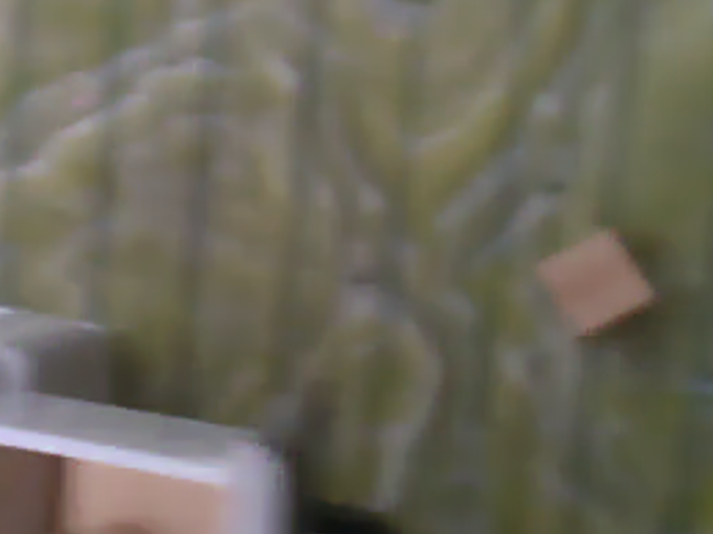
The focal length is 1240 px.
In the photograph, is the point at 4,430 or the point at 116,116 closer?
the point at 4,430

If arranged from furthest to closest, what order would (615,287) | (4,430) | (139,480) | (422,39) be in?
(422,39)
(615,287)
(139,480)
(4,430)

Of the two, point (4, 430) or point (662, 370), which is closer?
point (4, 430)

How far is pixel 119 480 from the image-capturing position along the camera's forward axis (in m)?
0.346

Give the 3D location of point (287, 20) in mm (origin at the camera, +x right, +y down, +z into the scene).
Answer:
(-27, -96, 487)

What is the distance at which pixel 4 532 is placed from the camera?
352 millimetres

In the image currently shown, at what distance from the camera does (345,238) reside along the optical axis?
0.489 metres

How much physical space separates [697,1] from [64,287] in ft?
0.876

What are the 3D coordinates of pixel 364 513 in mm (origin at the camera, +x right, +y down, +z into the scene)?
(3, 98, 492)

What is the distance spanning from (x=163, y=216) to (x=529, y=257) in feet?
0.475

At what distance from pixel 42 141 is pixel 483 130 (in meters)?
0.175

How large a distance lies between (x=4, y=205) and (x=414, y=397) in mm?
183

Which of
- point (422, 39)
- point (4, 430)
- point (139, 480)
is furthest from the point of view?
point (422, 39)

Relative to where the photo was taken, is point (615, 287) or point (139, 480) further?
point (615, 287)

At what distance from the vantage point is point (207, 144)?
1.611 feet

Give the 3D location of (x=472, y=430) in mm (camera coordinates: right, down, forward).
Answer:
(45, 64, 488)

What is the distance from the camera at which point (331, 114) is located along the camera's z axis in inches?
19.17

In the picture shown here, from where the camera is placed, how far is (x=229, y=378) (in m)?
0.494

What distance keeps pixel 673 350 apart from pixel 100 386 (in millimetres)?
222

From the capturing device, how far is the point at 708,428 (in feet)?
1.577

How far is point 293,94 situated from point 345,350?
10.3 cm

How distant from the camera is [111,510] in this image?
348mm

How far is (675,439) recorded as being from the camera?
0.482 metres
